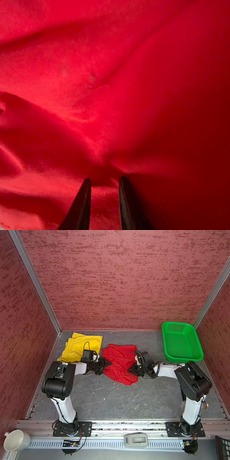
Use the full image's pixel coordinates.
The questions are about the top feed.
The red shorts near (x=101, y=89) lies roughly 0.065 m from the fingertips.
